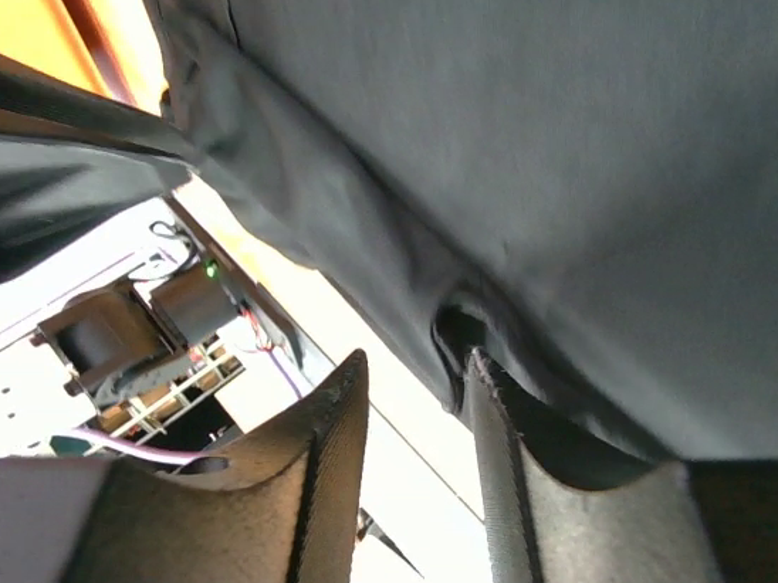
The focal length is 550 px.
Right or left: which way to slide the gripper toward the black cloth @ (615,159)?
right

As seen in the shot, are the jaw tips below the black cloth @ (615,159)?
yes

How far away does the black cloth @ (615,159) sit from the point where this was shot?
10.1 cm

